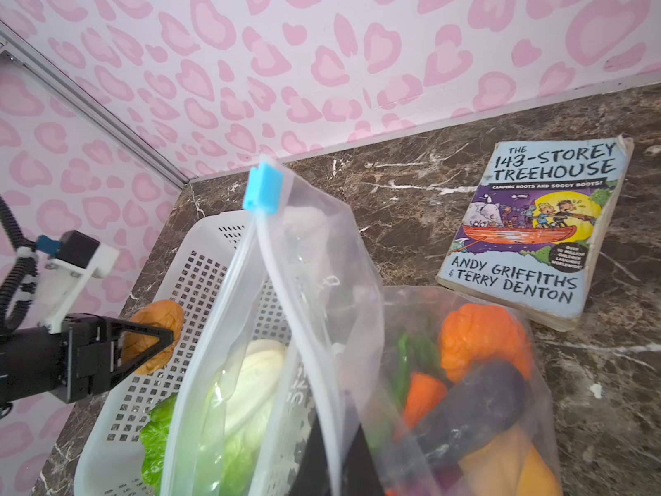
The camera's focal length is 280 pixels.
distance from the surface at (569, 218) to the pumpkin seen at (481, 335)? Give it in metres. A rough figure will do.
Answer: Around 0.16 metres.
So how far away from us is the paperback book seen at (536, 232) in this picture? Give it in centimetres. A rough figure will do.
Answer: Approximately 29 centimetres.
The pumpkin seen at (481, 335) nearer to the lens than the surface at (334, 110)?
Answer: Yes.
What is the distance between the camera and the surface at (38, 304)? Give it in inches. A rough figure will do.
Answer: Its depth is about 11 inches.
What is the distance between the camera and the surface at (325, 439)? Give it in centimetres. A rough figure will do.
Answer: I'd say 7 centimetres.
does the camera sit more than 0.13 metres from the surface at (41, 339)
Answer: Yes.
